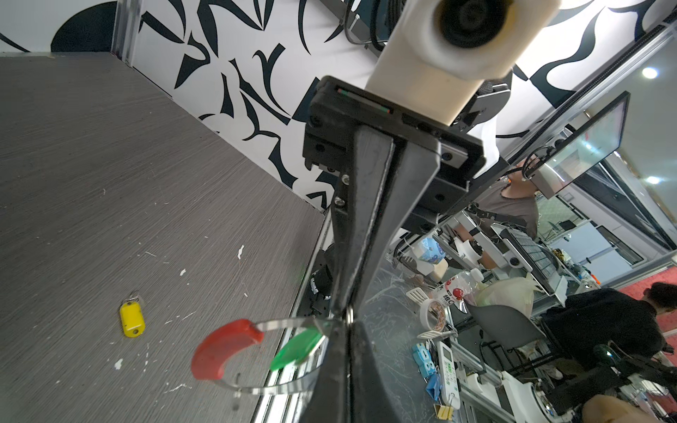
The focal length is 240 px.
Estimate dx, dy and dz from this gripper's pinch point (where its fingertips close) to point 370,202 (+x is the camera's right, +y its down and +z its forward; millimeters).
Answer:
(11, -51, 11)

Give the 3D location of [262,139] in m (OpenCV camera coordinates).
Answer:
(-0.272, -0.188, 0.756)

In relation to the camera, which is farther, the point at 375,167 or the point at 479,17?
the point at 375,167

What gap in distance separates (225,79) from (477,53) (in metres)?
0.780

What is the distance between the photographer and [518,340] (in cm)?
125.8

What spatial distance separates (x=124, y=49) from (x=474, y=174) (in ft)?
3.100

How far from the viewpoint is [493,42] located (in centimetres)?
7.0

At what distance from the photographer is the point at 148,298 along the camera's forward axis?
1.186 feet

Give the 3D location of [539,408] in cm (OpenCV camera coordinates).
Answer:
(56.5, 56.9, 69.6)

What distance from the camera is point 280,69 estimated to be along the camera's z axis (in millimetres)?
651

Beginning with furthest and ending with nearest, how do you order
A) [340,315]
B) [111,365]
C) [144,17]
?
[144,17] → [111,365] → [340,315]

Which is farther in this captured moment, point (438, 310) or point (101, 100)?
point (438, 310)

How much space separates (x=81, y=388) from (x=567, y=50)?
3.322 ft

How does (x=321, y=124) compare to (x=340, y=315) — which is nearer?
(x=340, y=315)

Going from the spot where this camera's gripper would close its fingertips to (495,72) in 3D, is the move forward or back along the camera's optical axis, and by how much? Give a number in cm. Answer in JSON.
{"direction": "back", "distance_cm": 1.9}

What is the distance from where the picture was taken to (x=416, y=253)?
842 millimetres

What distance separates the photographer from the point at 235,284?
1.503ft

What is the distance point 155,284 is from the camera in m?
0.378

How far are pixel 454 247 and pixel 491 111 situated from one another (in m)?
1.253

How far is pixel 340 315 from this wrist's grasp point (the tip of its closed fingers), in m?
0.009

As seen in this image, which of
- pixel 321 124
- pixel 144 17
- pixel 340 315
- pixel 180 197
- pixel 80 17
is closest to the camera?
pixel 340 315

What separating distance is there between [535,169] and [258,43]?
0.733m

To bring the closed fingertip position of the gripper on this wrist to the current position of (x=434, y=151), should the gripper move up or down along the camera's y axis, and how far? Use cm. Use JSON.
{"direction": "up", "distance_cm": 7.4}

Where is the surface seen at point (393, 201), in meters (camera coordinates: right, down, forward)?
(0.021, 0.000, 0.107)

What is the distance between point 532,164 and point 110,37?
1.089 m

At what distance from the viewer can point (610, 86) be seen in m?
0.542

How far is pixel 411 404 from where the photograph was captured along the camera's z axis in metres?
0.535
